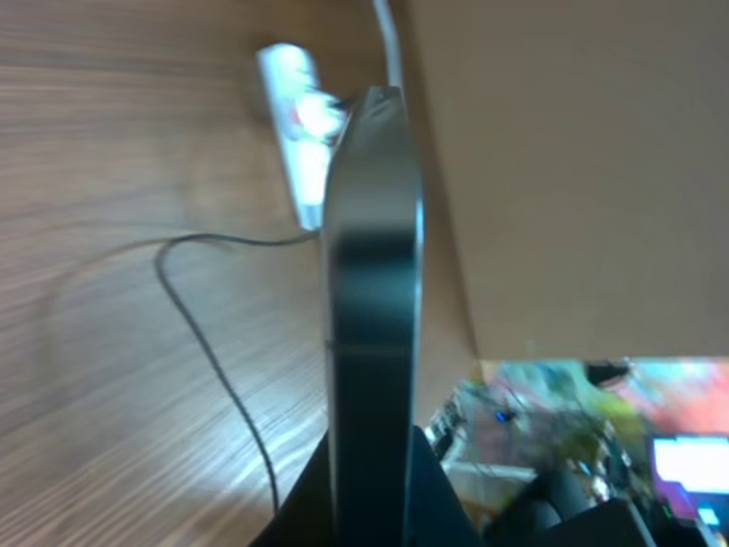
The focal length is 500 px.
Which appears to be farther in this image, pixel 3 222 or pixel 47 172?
pixel 47 172

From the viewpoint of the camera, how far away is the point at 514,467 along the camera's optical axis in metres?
2.392

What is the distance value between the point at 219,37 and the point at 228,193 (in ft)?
0.522

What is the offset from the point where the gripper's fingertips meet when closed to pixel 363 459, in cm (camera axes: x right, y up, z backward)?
(-0.2, 1.2, 3.6)

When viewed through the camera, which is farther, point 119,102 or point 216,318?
point 216,318

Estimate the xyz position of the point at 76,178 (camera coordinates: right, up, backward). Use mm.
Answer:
(-216, 71, -373)

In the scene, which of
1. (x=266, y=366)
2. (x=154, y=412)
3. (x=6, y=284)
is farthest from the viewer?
(x=266, y=366)

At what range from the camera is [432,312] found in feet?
2.742

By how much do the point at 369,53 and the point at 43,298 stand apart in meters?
0.568

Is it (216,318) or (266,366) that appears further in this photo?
(266,366)

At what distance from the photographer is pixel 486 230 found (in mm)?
902

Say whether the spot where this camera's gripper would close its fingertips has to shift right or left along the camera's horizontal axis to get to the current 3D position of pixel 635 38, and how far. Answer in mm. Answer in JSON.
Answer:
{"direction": "right", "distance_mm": 391}

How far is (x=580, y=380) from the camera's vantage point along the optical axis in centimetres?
231.0

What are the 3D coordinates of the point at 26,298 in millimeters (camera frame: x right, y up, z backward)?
(-231, -17, -340)

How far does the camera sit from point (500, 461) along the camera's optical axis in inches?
96.29

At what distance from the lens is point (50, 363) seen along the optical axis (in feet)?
1.146

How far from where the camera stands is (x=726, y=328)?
75.4cm

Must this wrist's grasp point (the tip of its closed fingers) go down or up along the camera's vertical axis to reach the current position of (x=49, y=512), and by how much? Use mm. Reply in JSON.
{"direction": "down", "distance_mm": 131}

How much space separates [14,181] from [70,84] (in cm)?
8.9

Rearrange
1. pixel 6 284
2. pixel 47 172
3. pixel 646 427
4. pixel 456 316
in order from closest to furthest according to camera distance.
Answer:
pixel 6 284
pixel 47 172
pixel 456 316
pixel 646 427

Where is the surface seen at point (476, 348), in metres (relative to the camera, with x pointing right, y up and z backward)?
(0.225, -0.151, -0.984)

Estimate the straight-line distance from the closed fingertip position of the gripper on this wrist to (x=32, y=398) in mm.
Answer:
337

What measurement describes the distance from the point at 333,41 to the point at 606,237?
527 millimetres

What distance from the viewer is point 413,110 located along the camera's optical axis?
83.1 centimetres

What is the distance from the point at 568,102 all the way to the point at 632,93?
0.091 meters

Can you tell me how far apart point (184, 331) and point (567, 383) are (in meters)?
2.275

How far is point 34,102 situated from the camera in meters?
0.353
